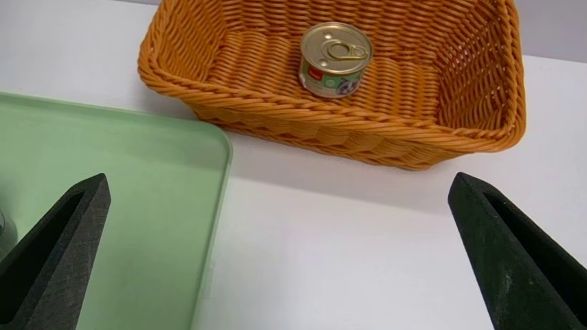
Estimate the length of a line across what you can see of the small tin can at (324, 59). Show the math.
Actual size ≈ 6.2 cm
Edge pixels: (301, 58), (369, 62)
Apparent size = √((369 − 301)² + (62 − 58)²) = 68 px
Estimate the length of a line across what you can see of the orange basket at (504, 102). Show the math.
Actual size ≈ 29.9 cm
Edge pixels: (150, 24), (524, 87)
Apparent size = √((524 − 150)² + (87 − 24)²) = 379 px
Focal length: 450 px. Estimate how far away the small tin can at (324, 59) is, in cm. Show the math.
Depth = focal length × actual size / apparent size = 450 × 6.2 / 68 = 41.0 cm
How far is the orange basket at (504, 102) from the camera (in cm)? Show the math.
Depth = focal length × actual size / apparent size = 450 × 29.9 / 379 = 35.5 cm
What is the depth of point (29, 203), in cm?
37.9
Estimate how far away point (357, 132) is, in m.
0.348
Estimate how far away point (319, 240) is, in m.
0.369
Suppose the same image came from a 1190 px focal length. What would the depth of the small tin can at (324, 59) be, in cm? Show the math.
Depth = focal length × actual size / apparent size = 1190 × 6.2 / 68 = 108.5 cm
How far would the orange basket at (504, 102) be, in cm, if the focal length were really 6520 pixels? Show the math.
Depth = focal length × actual size / apparent size = 6520 × 29.9 / 379 = 514.4 cm
